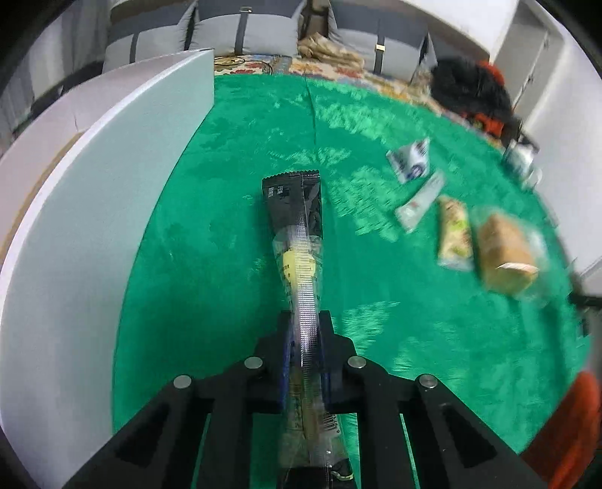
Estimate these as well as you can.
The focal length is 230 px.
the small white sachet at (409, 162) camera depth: 23.9 centimetres
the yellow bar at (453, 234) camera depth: 19.6 centimetres
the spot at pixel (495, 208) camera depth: 27.3 centimetres
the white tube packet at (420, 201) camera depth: 21.1 centimetres
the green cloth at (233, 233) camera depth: 17.1 centimetres
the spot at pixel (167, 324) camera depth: 12.8 centimetres
